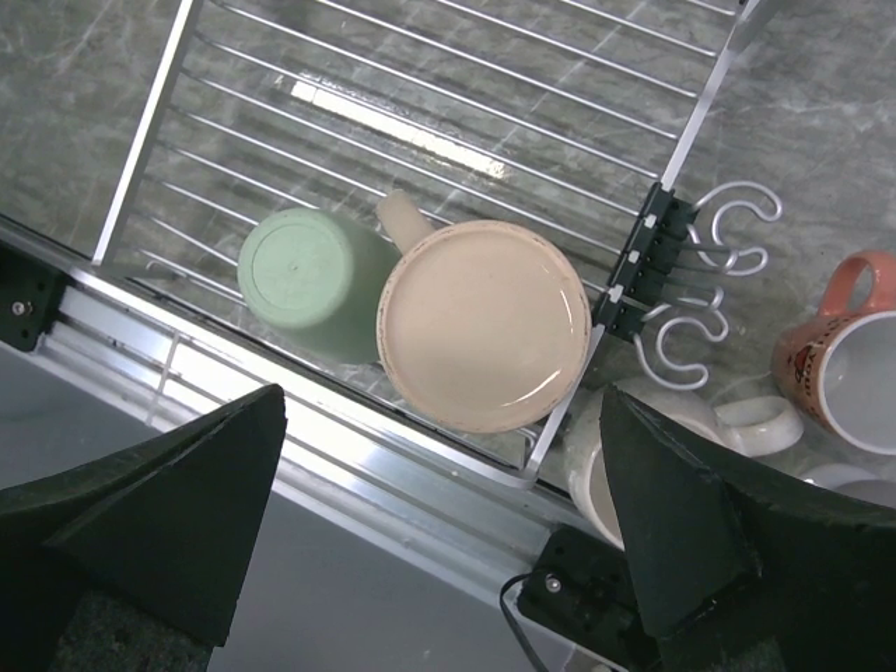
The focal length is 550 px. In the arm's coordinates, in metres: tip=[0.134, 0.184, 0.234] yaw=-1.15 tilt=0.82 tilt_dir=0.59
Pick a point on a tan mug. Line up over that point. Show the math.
Tan mug: pixel (483, 322)
Spot straight below the gripper: (467, 378)
Offset right in the picture ≈ 0.005 m
Offset up in the picture ≈ 0.019 m
Picture right, in the arm's axes = (cos(yaw), sin(yaw)) = (cos(-1.15), sin(-1.15)) = (0.408, -0.913)
Picture up, in the arm's axes = (-sin(yaw), cos(yaw)) = (0.913, 0.408)
Move = offset right × picture right + offset up × picture up = 0.005 × (0.408, -0.913) + 0.019 × (0.913, 0.408) = (0.019, 0.003) m
New position = tip + move = (0.134, 0.184) + (0.019, 0.003) = (0.153, 0.187) m
Distance to move = √(0.019² + 0.003²) = 0.019 m
Lined up before moving (within 0.02 m)? 0.019 < 0.02, so yes
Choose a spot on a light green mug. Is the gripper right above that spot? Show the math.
Light green mug: pixel (301, 273)
Spot straight below the gripper: (467, 378)
Offset right in the picture ≈ -0.076 m
Offset up in the picture ≈ 0.037 m
Picture right, in the arm's axes = (cos(yaw), sin(yaw)) = (cos(-1.15), sin(-1.15)) = (0.408, -0.913)
Picture up, in the arm's axes = (-sin(yaw), cos(yaw)) = (0.913, 0.408)
Move = offset right × picture right + offset up × picture up = -0.076 × (0.408, -0.913) + 0.037 × (0.913, 0.408) = (0.003, 0.084) m
New position = tip + move = (0.134, 0.184) + (0.003, 0.084) = (0.137, 0.268) m
Distance to move = √(0.003² + 0.084²) = 0.084 m
Lined up (within 0.02 m)? 0.084 ≥ 0.02, so no
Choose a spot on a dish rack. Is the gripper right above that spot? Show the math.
Dish rack: pixel (462, 98)
Spot straight below the gripper: (467, 378)
Offset right in the picture ≈ -0.034 m
Offset up in the picture ≈ 0.157 m
Picture right, in the arm's axes = (cos(yaw), sin(yaw)) = (cos(-1.15), sin(-1.15)) = (0.408, -0.913)
Picture up, in the arm's axes = (-sin(yaw), cos(yaw)) = (0.913, 0.408)
Move = offset right × picture right + offset up × picture up = -0.034 × (0.408, -0.913) + 0.157 × (0.913, 0.408) = (0.129, 0.095) m
New position = tip + move = (0.134, 0.184) + (0.129, 0.095) = (0.263, 0.279) m
Distance to move = √(0.129² + 0.095²) = 0.160 m
Lined up (within 0.02 m)? 0.160 ≥ 0.02, so no
